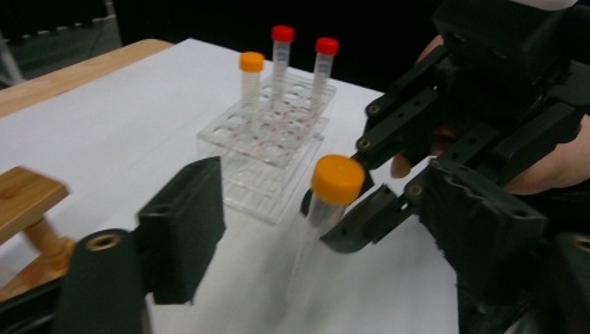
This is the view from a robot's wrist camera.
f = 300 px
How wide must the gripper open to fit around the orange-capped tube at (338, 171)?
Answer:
1.9 cm
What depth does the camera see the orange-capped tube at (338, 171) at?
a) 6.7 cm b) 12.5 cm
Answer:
b
